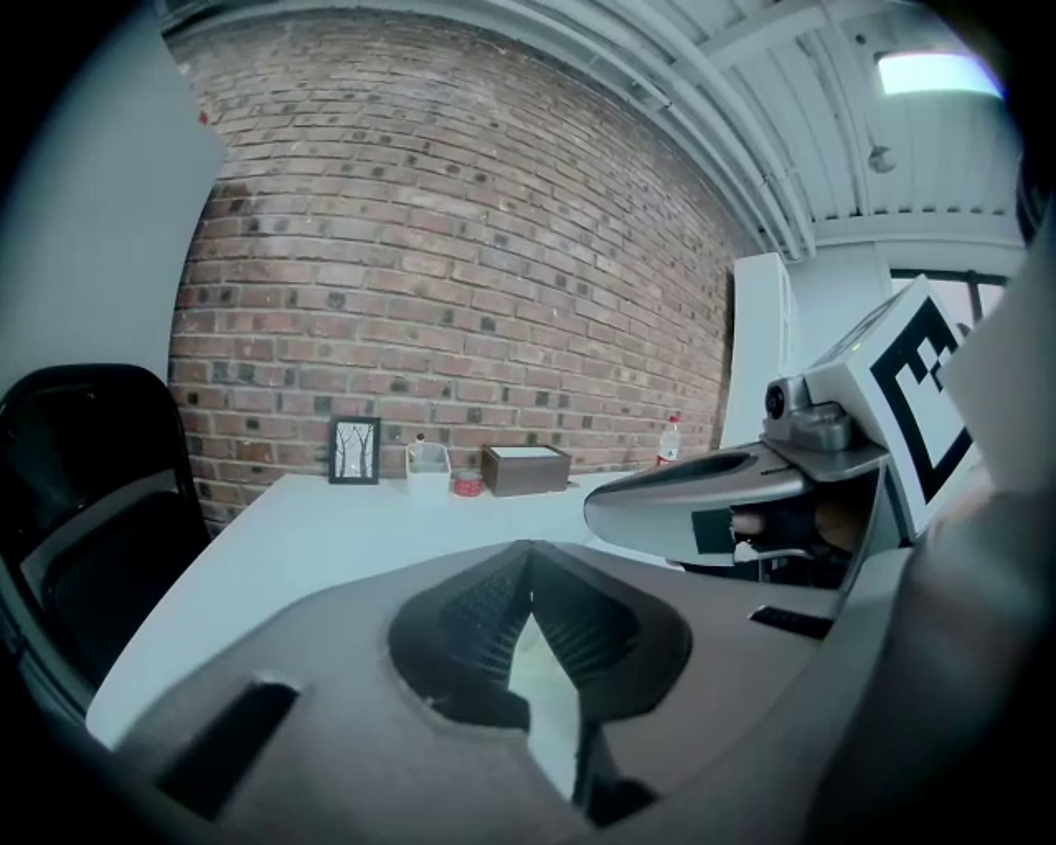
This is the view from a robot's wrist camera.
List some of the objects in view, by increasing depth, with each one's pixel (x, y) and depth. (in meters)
- black picture frame: [357, 436], 0.488 m
- white container: [428, 469], 0.529 m
- brown tissue box: [505, 469], 0.545 m
- clear plastic bottle: [669, 448], 0.759 m

